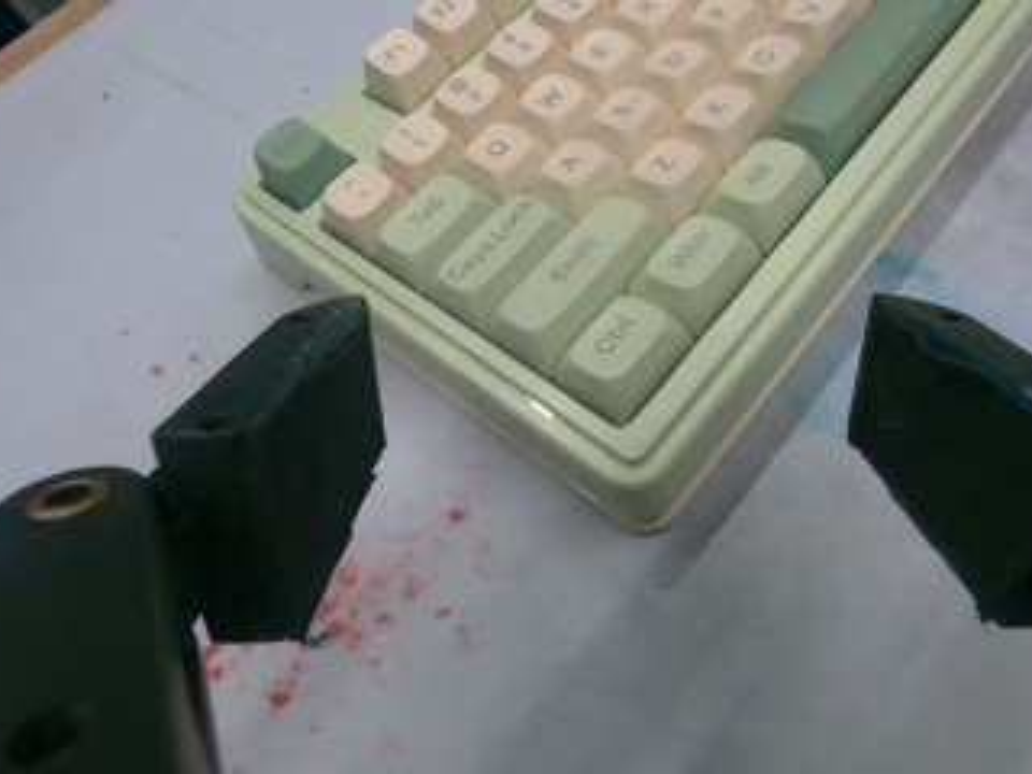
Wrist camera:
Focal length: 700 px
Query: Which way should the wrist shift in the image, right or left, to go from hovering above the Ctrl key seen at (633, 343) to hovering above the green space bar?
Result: right
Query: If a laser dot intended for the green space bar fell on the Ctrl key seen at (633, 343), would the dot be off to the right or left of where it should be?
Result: left
